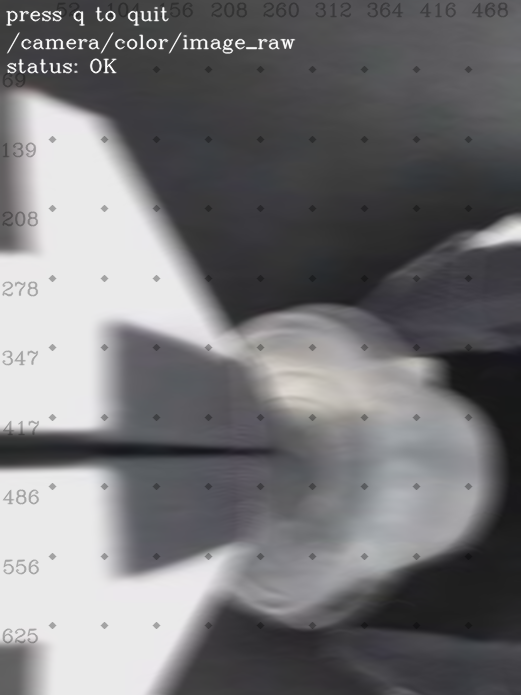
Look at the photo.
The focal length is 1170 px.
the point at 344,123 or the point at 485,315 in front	the point at 485,315
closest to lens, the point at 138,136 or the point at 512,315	the point at 512,315
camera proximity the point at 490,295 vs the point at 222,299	the point at 490,295
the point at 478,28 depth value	21 centimeters
